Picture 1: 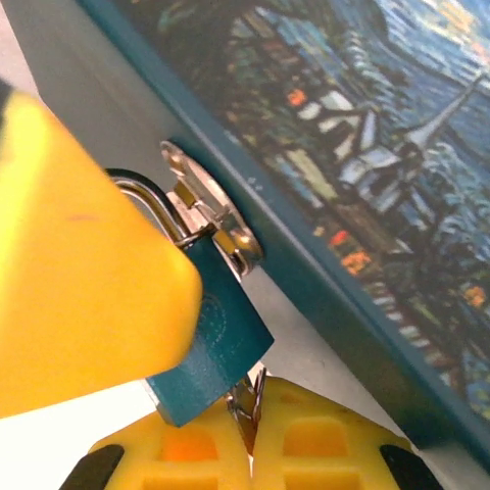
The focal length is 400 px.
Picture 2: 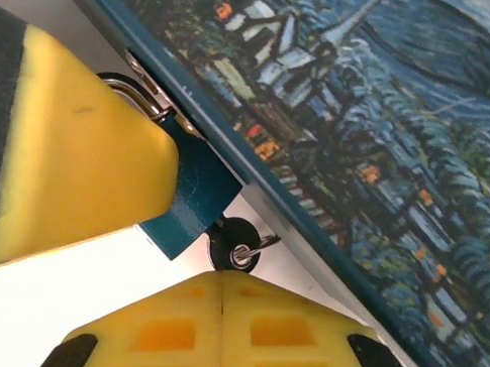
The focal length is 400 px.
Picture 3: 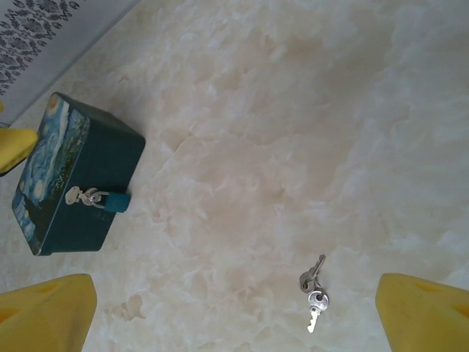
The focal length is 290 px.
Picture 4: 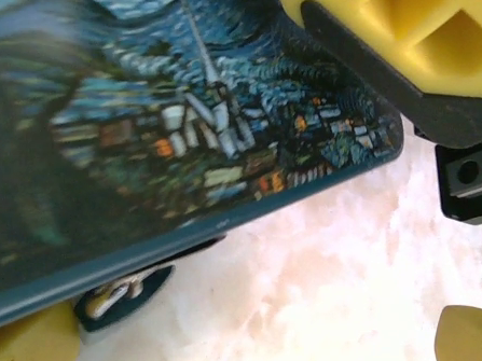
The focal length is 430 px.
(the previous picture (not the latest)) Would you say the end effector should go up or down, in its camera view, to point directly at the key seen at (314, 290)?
down
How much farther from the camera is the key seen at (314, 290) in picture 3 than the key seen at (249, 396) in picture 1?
132 millimeters
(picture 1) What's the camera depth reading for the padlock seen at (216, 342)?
roughly 69 millimeters
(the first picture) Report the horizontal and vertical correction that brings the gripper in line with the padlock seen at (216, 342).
left 7 millimeters; up 28 millimeters
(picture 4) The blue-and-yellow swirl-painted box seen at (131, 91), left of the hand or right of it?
left
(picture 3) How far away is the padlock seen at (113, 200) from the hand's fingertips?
roughly 293 millimeters
